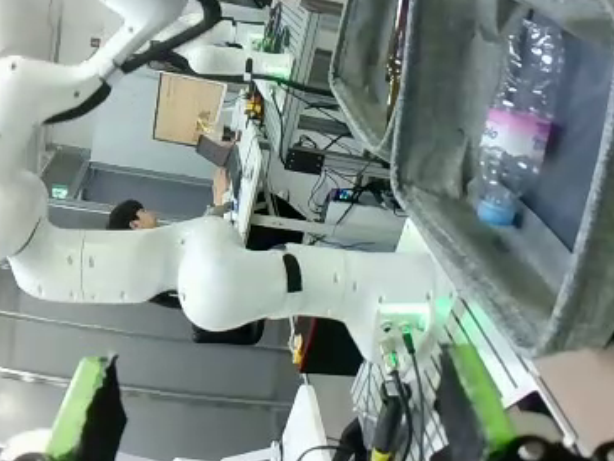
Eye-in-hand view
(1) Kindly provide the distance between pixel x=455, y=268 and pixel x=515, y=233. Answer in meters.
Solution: Somewhere around 0.08m.
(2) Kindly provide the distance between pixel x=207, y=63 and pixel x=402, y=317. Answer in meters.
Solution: Somewhere around 1.48m.
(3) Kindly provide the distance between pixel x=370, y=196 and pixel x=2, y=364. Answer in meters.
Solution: Somewhere around 2.50m.
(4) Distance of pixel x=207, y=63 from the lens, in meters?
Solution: Estimated at 2.10m.
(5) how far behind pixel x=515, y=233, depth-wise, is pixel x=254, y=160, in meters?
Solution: 1.95m, approximately.
